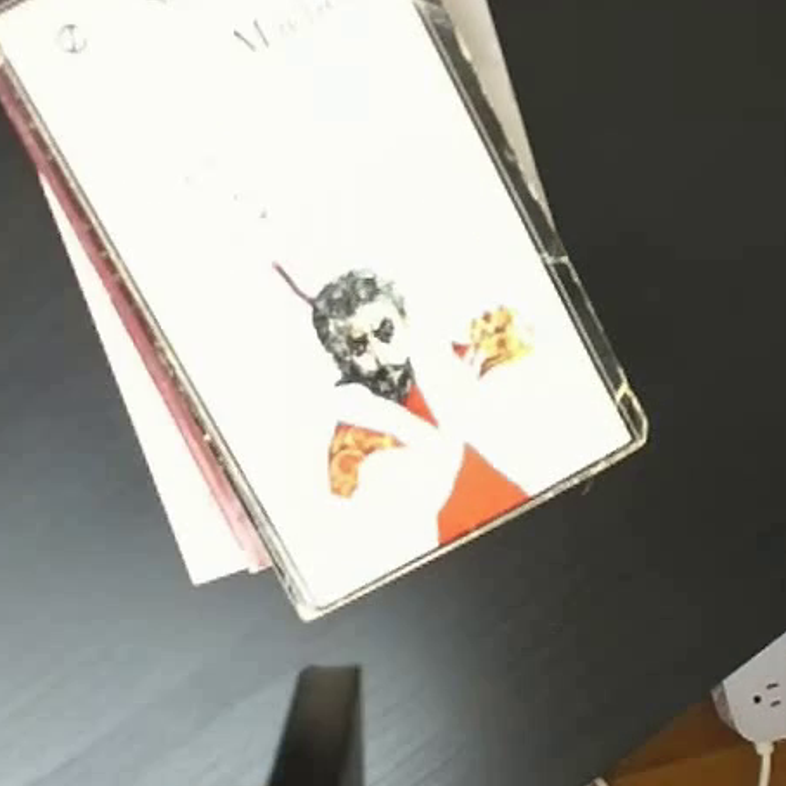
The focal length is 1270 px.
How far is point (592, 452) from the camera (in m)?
0.39
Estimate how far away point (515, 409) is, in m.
0.38
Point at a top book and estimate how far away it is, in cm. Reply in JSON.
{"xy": [244, 284], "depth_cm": 36.2}
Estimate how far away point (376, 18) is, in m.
0.36
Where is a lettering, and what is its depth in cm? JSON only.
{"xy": [303, 16], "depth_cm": 35.5}
